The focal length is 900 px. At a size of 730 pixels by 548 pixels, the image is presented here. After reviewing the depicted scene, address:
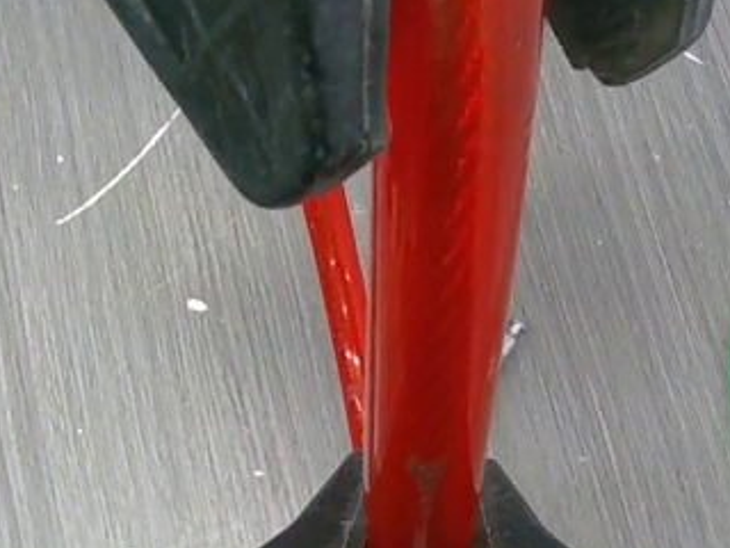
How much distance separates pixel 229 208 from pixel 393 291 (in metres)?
0.34

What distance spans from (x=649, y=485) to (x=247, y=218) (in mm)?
219

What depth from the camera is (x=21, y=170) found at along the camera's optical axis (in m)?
0.42

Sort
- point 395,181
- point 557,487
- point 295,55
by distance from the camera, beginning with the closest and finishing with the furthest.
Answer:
point 295,55
point 395,181
point 557,487

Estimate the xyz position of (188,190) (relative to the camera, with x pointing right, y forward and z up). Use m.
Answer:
(-0.080, 0.423, 0.037)

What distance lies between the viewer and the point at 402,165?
0.272 feet

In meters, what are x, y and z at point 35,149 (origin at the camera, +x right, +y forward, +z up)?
(-0.149, 0.427, 0.055)

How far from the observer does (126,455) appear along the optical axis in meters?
0.39

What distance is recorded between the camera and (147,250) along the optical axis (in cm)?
41.4

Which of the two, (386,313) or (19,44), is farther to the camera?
(19,44)

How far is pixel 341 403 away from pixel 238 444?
1.88 inches

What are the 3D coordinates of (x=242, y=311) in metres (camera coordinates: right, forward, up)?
(-0.054, 0.406, -0.017)

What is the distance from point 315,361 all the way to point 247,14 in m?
0.34

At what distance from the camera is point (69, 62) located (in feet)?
1.45

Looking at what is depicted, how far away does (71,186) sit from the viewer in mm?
422

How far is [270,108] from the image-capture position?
0.06m

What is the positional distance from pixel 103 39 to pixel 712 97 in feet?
0.97

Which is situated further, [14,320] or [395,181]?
[14,320]

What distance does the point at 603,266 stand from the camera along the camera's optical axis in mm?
417

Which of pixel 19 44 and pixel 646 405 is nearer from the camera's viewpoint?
pixel 646 405

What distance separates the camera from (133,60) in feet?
1.45

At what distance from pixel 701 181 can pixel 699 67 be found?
0.202ft

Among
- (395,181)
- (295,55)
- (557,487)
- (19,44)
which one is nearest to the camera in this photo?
(295,55)
